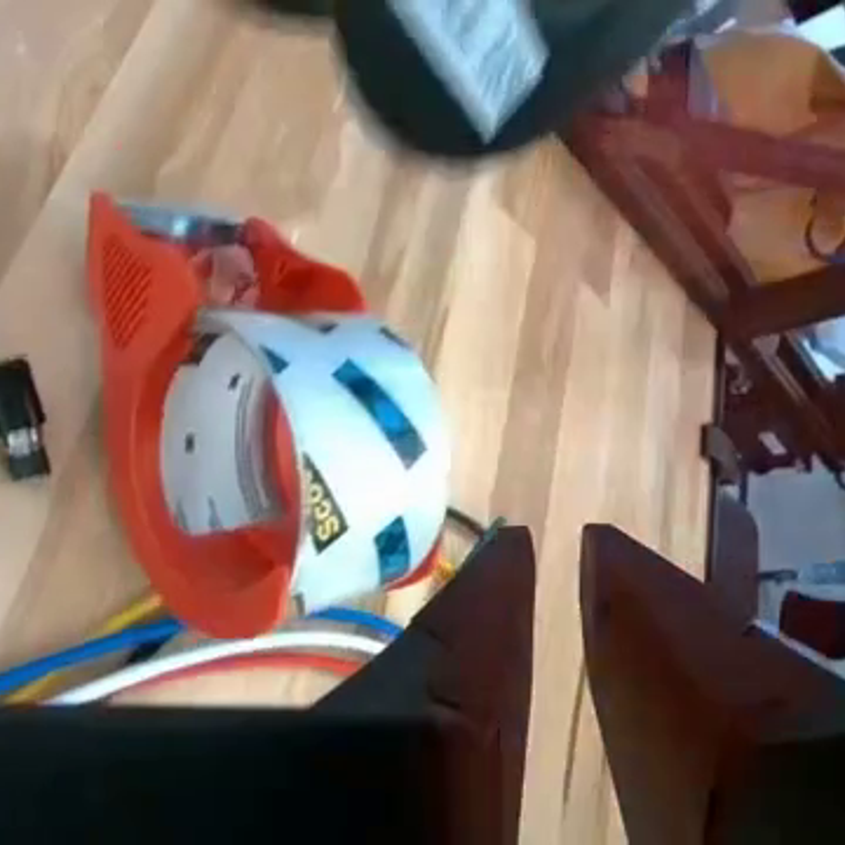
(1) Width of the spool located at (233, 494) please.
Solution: Close to 9.3 cm.
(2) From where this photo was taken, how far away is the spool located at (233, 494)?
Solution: Estimated at 22.5 cm.
